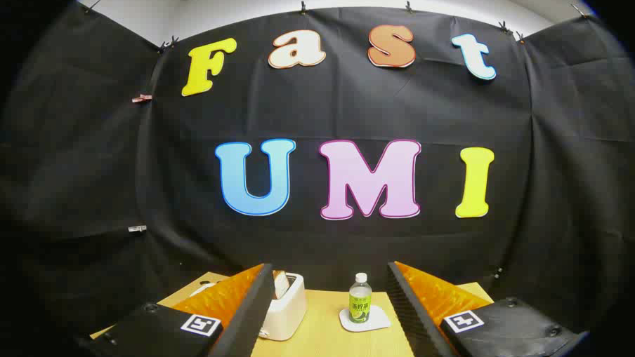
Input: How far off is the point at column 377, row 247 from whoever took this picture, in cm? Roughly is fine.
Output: 80 centimeters.
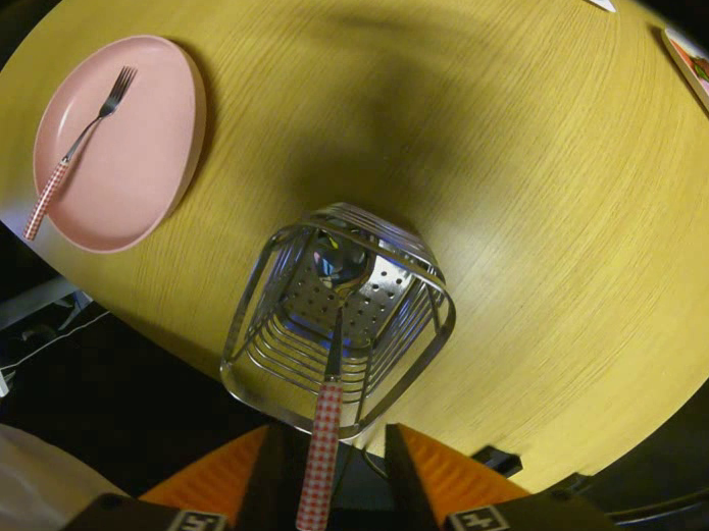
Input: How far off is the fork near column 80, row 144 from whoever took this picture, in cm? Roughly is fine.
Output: 21 centimeters.
